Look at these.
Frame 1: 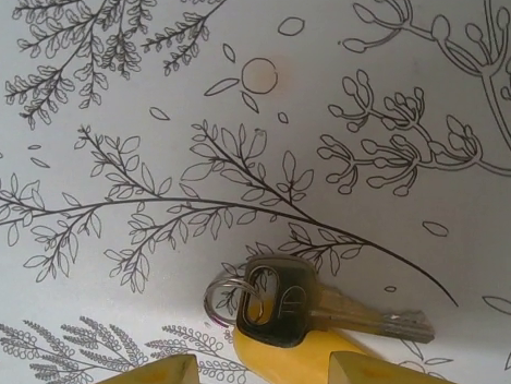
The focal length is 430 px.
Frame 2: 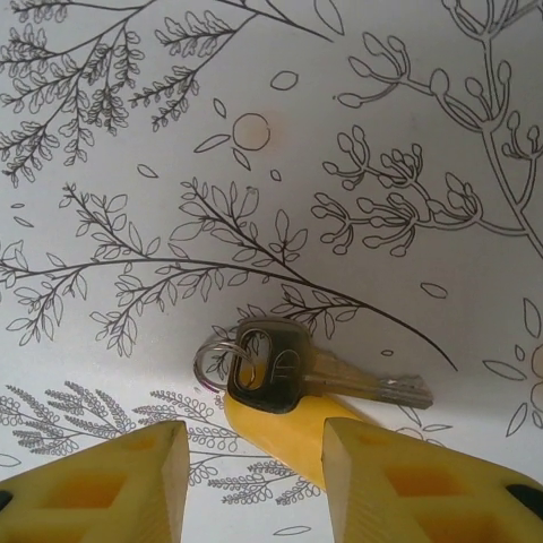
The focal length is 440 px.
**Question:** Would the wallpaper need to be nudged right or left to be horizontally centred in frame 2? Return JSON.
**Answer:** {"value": "right"}

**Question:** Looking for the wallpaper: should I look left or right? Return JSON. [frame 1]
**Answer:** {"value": "left"}

